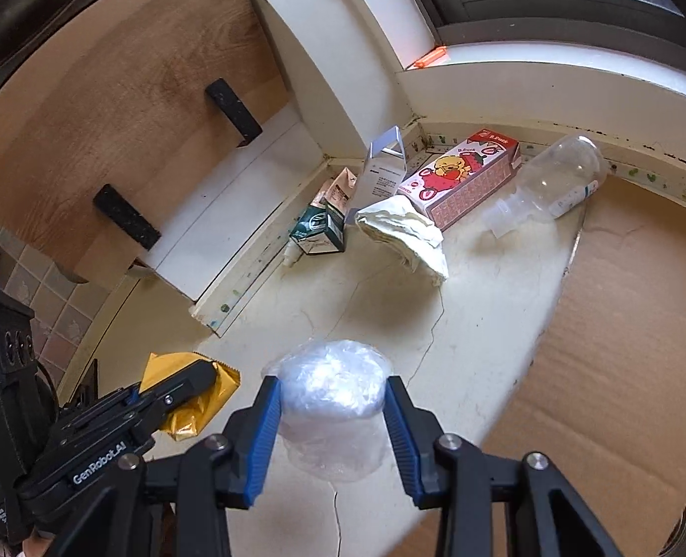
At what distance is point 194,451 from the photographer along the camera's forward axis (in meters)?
0.066

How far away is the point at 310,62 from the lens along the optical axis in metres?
0.257

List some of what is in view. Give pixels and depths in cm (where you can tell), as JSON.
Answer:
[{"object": "tilted white-and-blue carton", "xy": [383, 172], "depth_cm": 26.1}, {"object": "clear plastic bottle", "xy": [565, 176]}, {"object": "green-and-white small carton", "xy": [319, 231], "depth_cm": 31.4}, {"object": "pink strawberry-print carton", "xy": [463, 181], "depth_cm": 25.0}]

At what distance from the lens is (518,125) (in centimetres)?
26.1

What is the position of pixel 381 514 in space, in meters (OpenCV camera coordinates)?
(0.026, 0.150, 0.151)

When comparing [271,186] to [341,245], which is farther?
[271,186]

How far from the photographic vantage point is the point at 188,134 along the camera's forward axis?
24.1cm

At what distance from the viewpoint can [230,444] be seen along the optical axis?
72 mm

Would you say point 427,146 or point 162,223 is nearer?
point 162,223

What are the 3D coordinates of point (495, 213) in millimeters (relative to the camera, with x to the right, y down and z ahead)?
(127, -56, 230)

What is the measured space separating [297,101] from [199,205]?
17.2 cm

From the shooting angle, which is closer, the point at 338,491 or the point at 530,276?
the point at 338,491

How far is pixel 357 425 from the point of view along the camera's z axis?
0.369ft

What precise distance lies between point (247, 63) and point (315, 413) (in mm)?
316

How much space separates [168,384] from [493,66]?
0.389 meters

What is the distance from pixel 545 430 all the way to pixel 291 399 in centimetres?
14.6

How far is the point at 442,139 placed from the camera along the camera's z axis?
35.1 cm

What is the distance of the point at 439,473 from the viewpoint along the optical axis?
65mm
